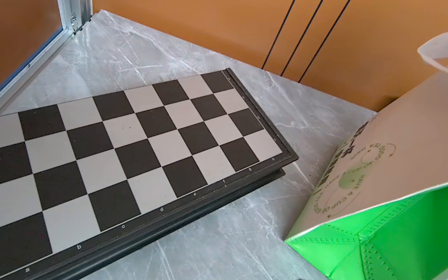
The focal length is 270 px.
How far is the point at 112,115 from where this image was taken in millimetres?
287

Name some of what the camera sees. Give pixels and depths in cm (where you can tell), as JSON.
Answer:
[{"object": "chessboard", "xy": [116, 163], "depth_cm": 25.6}, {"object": "green-and-white bag", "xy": [418, 198]}]

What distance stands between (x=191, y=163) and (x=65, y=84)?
20.0 cm

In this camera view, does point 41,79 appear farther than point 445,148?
Yes

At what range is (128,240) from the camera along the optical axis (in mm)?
221

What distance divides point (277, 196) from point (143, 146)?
6.71 inches

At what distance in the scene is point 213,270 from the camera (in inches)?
10.34

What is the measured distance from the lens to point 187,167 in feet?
0.907

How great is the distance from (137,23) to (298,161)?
33.7cm

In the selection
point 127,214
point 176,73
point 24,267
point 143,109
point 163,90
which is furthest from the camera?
point 176,73

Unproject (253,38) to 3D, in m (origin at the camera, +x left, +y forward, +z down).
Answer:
(-0.049, 0.467, -0.162)

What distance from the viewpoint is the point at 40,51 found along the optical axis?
0.407m

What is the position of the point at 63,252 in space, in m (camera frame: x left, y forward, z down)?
(0.124, 0.201, 0.081)

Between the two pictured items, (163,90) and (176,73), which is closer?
(163,90)

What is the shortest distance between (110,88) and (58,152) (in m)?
0.134

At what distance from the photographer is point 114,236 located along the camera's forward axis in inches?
8.60

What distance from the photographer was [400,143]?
0.254 metres

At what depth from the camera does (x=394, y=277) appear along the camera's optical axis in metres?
0.246
